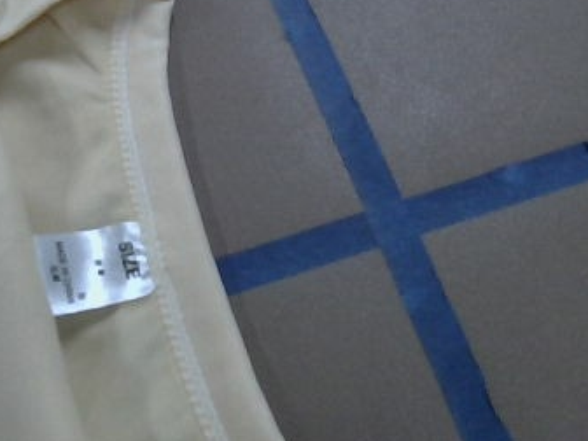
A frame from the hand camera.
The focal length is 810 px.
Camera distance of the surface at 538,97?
I'd estimate 8 inches.
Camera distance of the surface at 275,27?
I'd estimate 9 inches.
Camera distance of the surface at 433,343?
I'd estimate 7 inches.
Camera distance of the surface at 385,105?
I'd estimate 8 inches.
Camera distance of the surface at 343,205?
I'd estimate 8 inches.
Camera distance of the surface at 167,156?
I'd estimate 8 inches.
